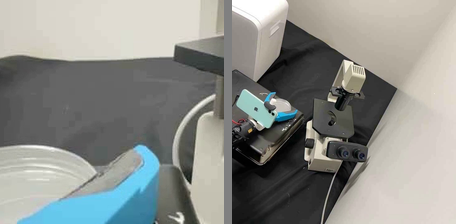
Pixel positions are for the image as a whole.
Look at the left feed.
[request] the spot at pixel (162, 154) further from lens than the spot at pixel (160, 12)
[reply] nope
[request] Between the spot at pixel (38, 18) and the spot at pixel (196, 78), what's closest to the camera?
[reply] the spot at pixel (196, 78)
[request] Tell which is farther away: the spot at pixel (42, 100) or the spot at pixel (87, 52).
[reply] the spot at pixel (87, 52)
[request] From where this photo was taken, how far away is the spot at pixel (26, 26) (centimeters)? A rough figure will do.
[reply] 117 cm
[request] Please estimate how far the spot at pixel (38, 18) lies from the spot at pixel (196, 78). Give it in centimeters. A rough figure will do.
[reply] 57 cm
